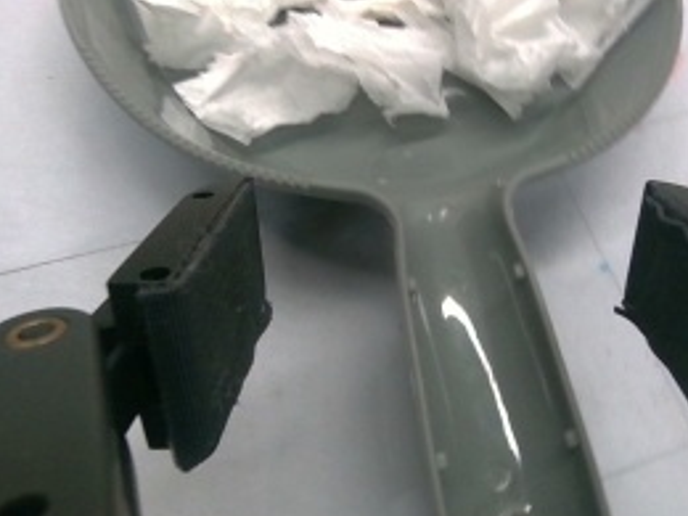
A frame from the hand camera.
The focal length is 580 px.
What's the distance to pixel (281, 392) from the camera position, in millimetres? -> It's roughly 138 mm from the lens.
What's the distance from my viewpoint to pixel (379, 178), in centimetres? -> Its depth is about 15.7 cm.
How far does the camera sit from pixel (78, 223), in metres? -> Roughly 0.161 m from the viewpoint.
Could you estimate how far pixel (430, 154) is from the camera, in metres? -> Somewhere near 0.160 m.
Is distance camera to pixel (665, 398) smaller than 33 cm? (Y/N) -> Y
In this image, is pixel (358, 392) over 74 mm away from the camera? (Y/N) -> Y
